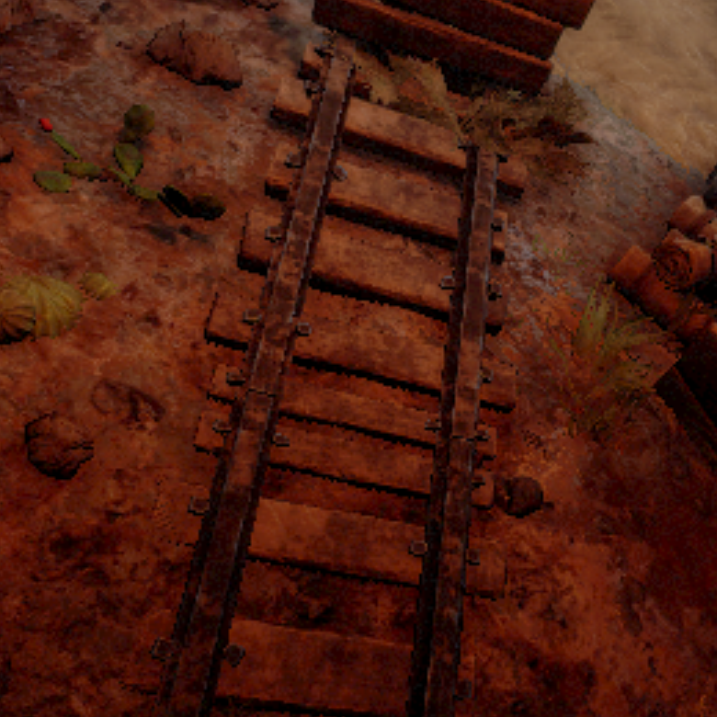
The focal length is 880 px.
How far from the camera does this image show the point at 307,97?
13.3 ft

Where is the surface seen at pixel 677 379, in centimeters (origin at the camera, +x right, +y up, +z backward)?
(136, -9, -357)

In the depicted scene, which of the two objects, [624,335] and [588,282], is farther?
[588,282]

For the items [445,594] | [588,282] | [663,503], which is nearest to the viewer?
[445,594]

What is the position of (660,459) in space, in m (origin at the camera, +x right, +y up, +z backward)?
(1.26, -0.42, -3.50)

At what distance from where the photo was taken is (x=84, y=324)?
3.25 metres

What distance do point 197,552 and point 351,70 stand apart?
2.39m

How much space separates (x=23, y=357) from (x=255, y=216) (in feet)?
3.28

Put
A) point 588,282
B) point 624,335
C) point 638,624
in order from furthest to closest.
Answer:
1. point 588,282
2. point 624,335
3. point 638,624

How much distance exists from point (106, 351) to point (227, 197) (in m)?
0.91

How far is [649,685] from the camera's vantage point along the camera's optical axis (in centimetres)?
298

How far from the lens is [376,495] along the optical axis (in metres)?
3.17

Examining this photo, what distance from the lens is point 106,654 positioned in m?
2.70

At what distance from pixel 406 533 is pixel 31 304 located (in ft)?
4.64

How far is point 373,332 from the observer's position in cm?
347

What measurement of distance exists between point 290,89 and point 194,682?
2548 millimetres

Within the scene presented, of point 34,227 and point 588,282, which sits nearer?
point 34,227

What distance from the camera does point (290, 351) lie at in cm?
332

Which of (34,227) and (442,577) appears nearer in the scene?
(442,577)

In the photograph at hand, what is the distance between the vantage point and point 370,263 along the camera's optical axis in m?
3.64

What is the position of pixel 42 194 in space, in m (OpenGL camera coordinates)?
(-1.09, 0.59, -3.50)

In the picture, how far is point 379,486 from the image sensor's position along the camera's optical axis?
3.16 m

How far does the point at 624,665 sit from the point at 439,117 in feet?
8.34
